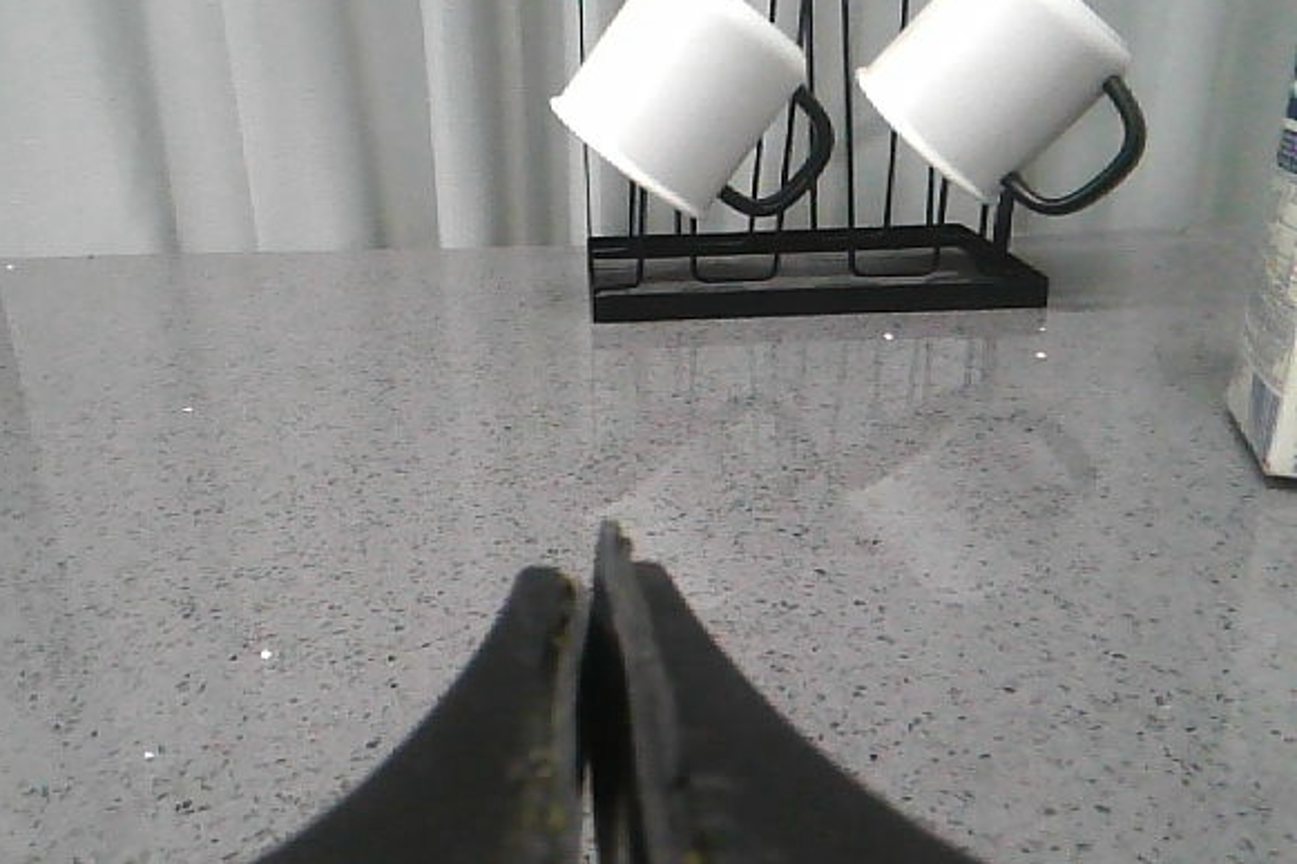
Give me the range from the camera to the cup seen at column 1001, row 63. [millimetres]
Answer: Estimated at 486 mm.
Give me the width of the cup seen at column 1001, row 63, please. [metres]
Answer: roughly 0.116 m
